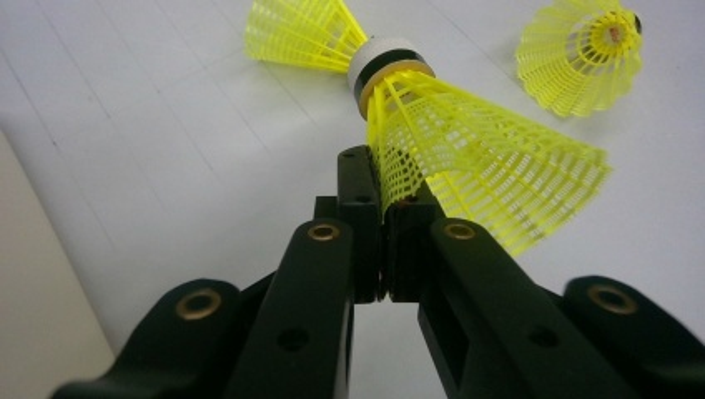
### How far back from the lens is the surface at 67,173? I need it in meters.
0.19

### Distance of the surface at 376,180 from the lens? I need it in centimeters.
10

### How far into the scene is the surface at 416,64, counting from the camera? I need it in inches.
5

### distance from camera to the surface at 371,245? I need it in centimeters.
9

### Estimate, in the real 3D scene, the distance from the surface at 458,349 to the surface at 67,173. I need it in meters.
0.21

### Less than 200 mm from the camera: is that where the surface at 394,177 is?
yep

